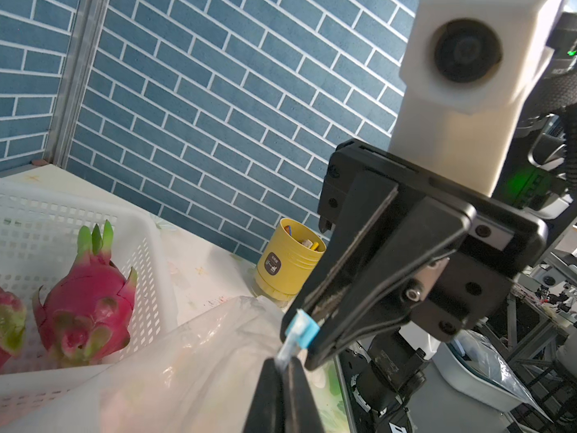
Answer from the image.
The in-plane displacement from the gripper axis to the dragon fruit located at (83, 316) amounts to 19.7 centimeters left and 12.8 centimeters down.
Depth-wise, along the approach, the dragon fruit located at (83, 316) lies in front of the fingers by 13.6 centimeters.
